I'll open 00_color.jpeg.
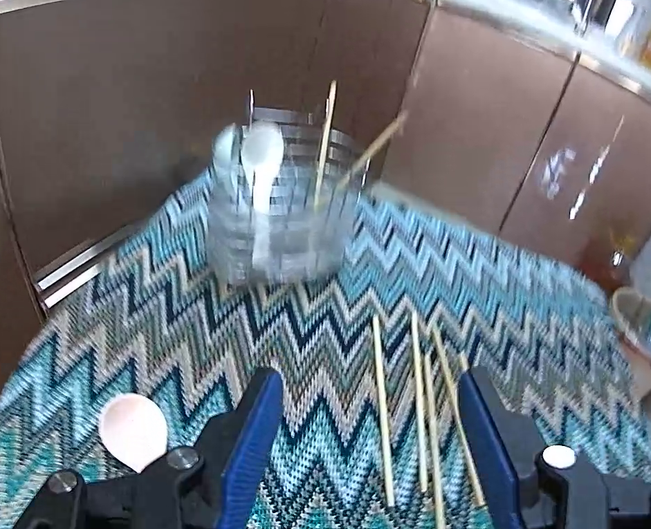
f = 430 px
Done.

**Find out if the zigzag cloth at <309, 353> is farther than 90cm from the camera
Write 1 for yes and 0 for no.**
0

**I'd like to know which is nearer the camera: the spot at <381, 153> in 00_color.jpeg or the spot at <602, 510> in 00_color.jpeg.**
spot at <602, 510> in 00_color.jpeg

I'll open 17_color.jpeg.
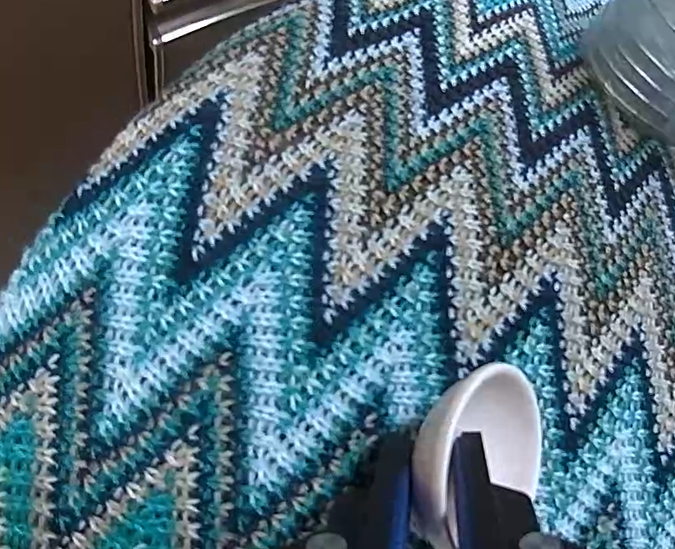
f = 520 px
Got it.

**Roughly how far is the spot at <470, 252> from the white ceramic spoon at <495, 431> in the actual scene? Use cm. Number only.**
5.8

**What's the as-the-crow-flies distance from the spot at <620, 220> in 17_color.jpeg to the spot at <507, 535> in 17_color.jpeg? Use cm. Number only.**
14.2

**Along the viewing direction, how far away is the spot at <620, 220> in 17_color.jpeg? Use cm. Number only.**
17.6

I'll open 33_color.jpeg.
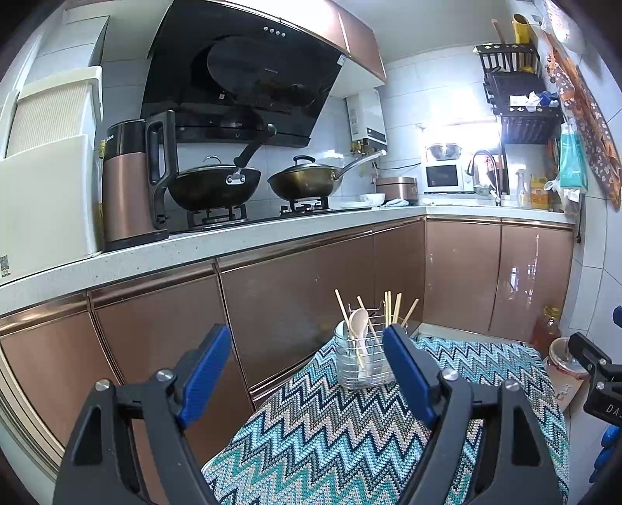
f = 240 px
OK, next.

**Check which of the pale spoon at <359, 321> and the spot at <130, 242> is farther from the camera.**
pale spoon at <359, 321>

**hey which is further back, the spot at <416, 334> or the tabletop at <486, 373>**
spot at <416, 334>

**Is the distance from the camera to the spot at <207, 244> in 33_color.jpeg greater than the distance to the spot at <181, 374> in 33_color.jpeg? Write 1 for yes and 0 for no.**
1

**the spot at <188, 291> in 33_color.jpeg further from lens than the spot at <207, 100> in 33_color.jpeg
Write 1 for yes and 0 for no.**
0

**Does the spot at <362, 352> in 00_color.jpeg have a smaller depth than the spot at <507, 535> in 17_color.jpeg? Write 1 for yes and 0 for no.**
0

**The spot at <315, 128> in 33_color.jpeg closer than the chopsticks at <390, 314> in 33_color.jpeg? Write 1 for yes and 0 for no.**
0

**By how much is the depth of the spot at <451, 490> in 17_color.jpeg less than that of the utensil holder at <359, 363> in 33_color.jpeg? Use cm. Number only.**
32.3

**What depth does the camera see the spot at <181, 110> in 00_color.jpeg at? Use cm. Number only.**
50.8

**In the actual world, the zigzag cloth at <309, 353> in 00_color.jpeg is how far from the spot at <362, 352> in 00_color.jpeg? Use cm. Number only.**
5.0

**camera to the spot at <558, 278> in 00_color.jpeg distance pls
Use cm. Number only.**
54.6

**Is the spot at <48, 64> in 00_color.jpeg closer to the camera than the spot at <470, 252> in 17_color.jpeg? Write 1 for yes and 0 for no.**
0

